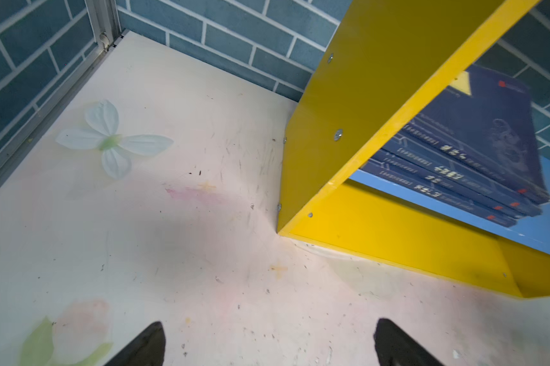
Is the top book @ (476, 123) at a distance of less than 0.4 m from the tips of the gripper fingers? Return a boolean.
True
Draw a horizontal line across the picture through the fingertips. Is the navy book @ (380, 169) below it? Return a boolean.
False
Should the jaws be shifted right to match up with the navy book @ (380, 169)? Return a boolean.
True
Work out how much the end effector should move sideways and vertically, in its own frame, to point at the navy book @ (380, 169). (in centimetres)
Right: 8.8 cm, up: 3.2 cm
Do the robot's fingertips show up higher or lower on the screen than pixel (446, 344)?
Higher
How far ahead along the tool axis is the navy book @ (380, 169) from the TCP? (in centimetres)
10.1 cm
